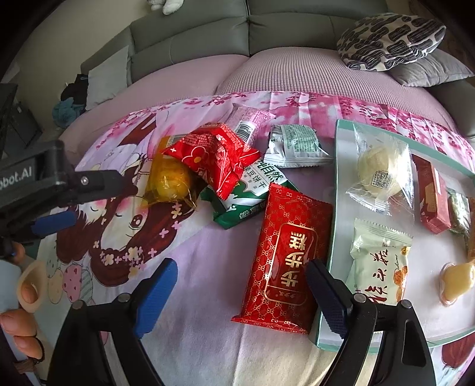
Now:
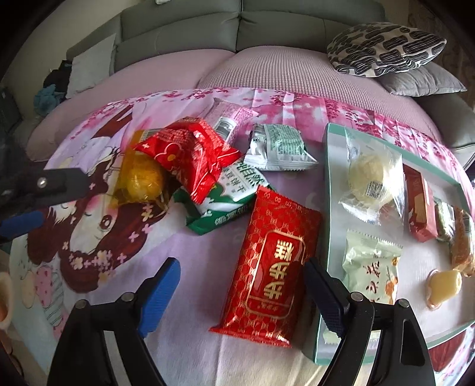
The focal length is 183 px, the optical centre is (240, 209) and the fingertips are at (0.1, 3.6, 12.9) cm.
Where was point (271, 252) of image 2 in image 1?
[286, 243]
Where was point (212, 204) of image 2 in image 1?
[236, 199]
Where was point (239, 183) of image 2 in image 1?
[260, 179]
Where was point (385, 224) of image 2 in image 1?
[395, 214]
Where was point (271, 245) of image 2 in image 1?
[285, 236]
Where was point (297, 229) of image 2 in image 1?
[309, 221]
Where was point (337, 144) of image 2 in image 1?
[348, 139]
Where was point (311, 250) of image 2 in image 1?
[324, 240]
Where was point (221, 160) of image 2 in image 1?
[243, 160]
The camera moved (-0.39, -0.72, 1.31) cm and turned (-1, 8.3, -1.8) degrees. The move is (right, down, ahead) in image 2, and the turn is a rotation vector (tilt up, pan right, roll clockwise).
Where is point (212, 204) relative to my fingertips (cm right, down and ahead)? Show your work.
In image 1: (236, 199)
Lens distortion: small
Without the rotation = (236, 199) rotated by (1, -8.3, 1.8) degrees = (210, 195)
Shift in y = 195 − 204 = -9 px, too small to triangulate
Depth by eye ≈ 13.5 cm
Right of the camera = (x − centre x) × depth ÷ focal length = (212 − 240) × 13.5 ÷ 183 = -2.1 cm
Down from the camera = (y − centre y) × depth ÷ focal length = (204 − 209) × 13.5 ÷ 183 = -0.4 cm
From the fingertips = (right, down, depth) − fingertips = (-2.1, -0.4, 13.5) − (0.1, 3.6, 12.9) = (-2.2, -4.0, 0.6) cm
Between the fingers? no
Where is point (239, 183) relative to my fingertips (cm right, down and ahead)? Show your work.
In image 1: (260, 179)
Lens distortion: small
Without the rotation = (260, 179) rotated by (1, -8.3, 1.8) degrees = (234, 176)
Shift in y = 176 − 183 = -7 px, too small to triangulate
Depth by eye ≈ 14.5 cm
Right of the camera = (x − centre x) × depth ÷ focal length = (239 − 240) × 14.5 ÷ 183 = -0.1 cm
Down from the camera = (y − centre y) × depth ÷ focal length = (183 − 209) × 14.5 ÷ 183 = -2.1 cm
From the fingertips = (right, down, depth) − fingertips = (-0.1, -2.1, 14.5) − (0.1, 3.6, 12.9) = (-0.2, -5.7, 1.6) cm
Between the fingers? no
